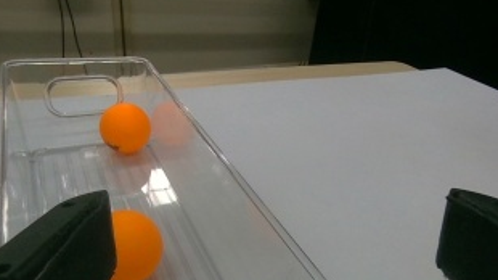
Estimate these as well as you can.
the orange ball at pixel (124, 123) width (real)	0.038 m.
